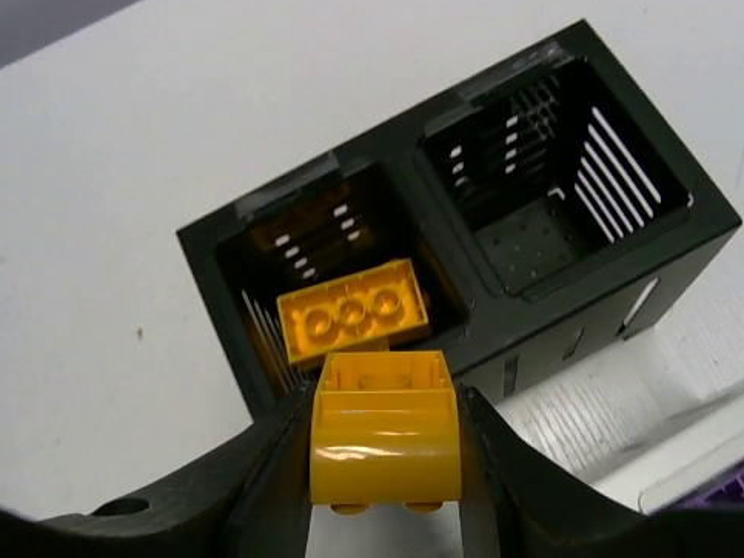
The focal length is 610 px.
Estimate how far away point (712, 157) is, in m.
0.36
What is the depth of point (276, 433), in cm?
10.9
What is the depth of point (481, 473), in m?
0.09
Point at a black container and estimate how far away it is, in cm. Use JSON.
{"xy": [553, 215], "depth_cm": 33.8}
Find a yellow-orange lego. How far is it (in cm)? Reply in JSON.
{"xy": [372, 309], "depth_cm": 27.0}
